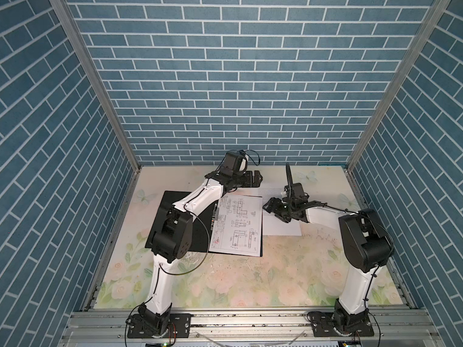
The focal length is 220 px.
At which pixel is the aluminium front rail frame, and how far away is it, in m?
(409, 338), 0.767 m
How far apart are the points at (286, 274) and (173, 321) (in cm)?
43.6
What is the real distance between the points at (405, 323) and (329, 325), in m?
0.273
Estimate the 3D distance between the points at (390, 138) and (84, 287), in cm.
137.2
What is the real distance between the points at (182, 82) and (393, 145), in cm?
92.1
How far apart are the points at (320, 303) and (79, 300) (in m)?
0.877
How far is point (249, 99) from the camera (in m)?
0.980
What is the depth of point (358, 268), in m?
0.535
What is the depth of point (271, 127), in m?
1.086
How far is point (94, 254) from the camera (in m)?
0.904
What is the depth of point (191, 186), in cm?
114.7
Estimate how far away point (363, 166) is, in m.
1.166
